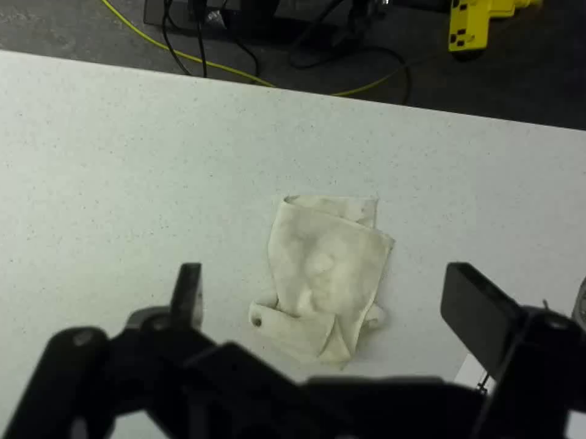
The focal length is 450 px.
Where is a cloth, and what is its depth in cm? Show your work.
Location: (328, 247)
Edges: (311, 361), (331, 197)
Apparent span = √((331 - 311)² + (361 - 197)²) = 165 px
Real span ≈ 22.0 cm
Depth = focal length · real span / apparent span = 450 · 22.0 / 165 = 60.0 cm
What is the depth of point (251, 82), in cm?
133.8
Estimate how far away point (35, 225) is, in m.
0.564
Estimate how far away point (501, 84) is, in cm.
134.6
